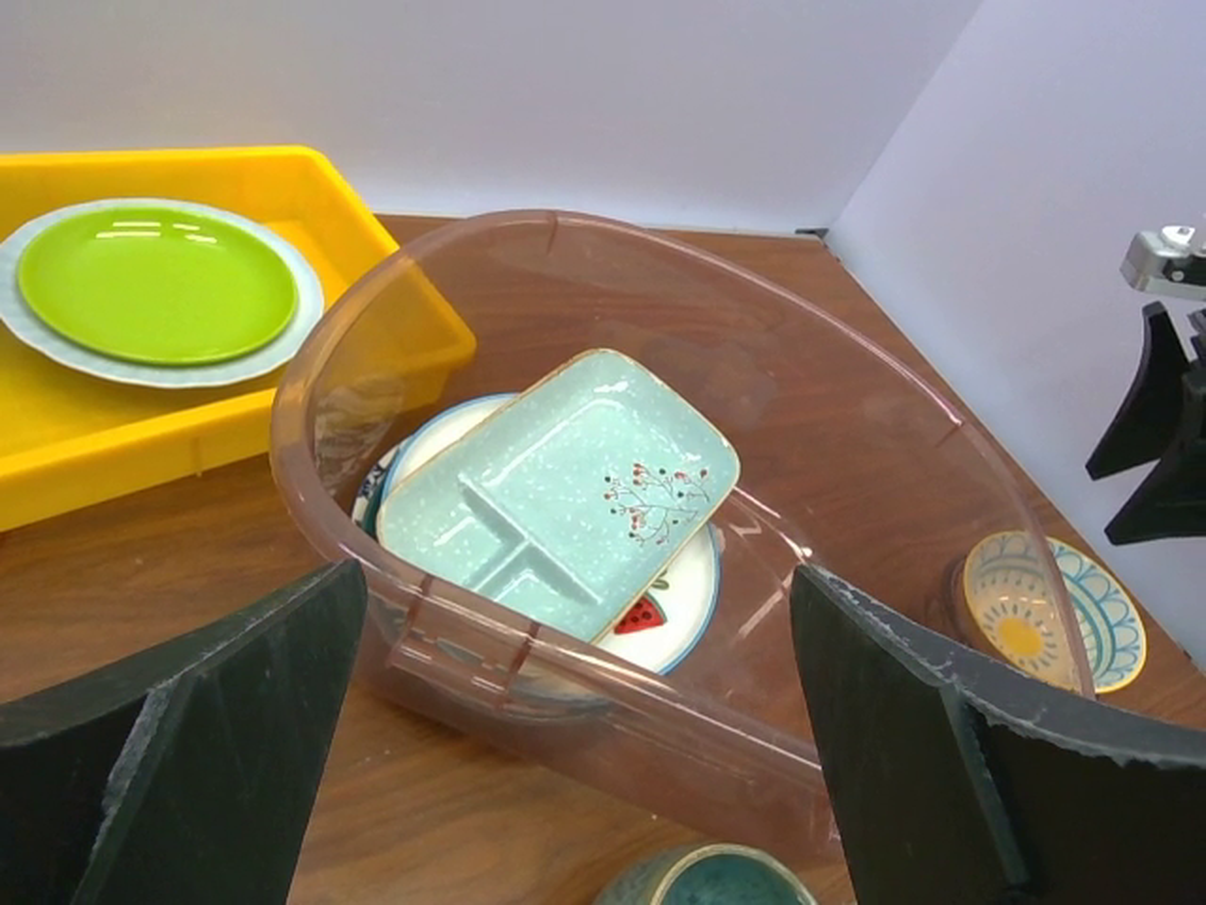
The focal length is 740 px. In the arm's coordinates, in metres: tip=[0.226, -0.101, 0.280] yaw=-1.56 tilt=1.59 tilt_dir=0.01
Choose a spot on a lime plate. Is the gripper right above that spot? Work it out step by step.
Lime plate: pixel (157, 283)
Going straight down, the gripper lands at: (389, 893)
Error right in the image ≈ -0.215 m
Error up in the image ≈ 0.316 m
Image right, in the arm's axes = (cos(yaw), sin(yaw)) = (cos(-1.56), sin(-1.56)) = (0.011, -1.000)
Image up, in the arm's axes = (-sin(yaw), cos(yaw)) = (1.000, 0.011)
Move = error right × image right + error up × image up = -0.215 × (0.011, -1.000) + 0.316 × (1.000, 0.011) = (0.314, 0.218) m
Goal = tip + move = (0.226, -0.101) + (0.314, 0.218) = (0.540, 0.117) m
Distance to move = √(0.314² + 0.218²) = 0.382 m
Lined up (within 0.02 m)? 0.382 ≥ 0.02, so no
